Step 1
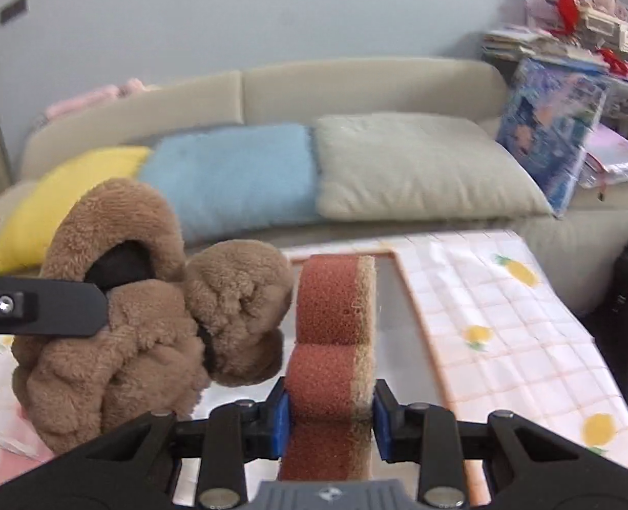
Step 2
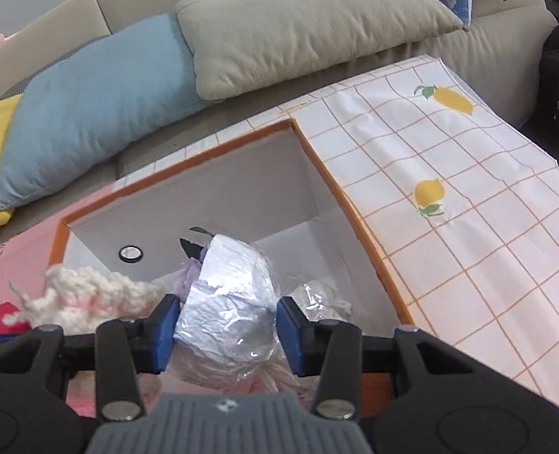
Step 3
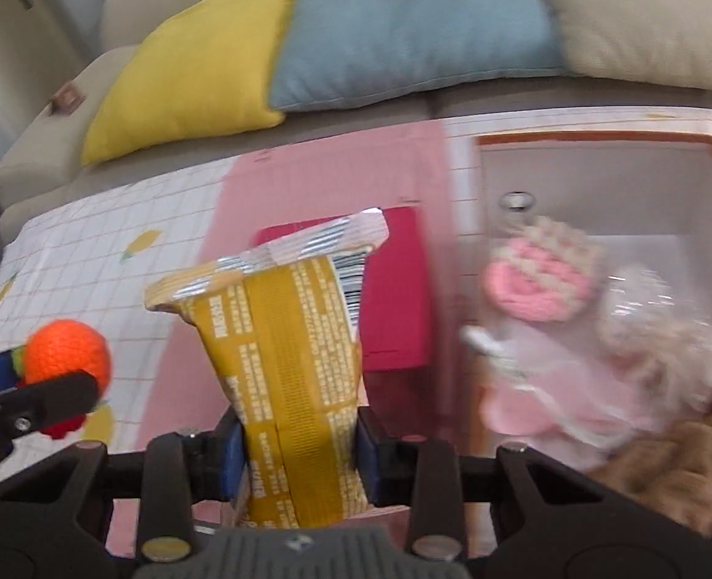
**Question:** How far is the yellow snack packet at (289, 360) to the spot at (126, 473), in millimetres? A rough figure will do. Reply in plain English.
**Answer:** I get 48 mm.

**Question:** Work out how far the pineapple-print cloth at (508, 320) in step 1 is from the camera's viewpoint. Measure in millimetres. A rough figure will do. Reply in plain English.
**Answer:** Approximately 445 mm.

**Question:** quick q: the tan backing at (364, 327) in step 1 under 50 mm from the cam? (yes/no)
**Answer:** no

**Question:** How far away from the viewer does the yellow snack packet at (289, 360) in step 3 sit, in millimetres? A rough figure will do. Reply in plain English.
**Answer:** Maybe 112 mm.

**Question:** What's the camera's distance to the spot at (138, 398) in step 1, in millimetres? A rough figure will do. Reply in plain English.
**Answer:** I'd estimate 139 mm.

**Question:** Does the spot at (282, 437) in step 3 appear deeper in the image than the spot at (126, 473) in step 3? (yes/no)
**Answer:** yes

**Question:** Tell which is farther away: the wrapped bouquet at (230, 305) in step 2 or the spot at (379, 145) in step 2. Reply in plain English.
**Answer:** It's the spot at (379, 145) in step 2.

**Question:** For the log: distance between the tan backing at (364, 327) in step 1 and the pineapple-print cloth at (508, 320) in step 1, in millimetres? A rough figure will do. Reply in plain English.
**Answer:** Estimated: 394 mm.

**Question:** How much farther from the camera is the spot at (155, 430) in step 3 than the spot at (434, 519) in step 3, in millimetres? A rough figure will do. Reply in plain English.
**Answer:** Roughly 316 mm.

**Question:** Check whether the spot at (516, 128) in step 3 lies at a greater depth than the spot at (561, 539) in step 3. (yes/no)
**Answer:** yes

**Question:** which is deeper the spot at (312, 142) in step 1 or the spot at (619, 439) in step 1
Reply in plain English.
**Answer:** The spot at (312, 142) in step 1 is deeper.

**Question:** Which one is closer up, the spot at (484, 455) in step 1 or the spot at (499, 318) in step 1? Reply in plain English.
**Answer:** The spot at (484, 455) in step 1 is in front.

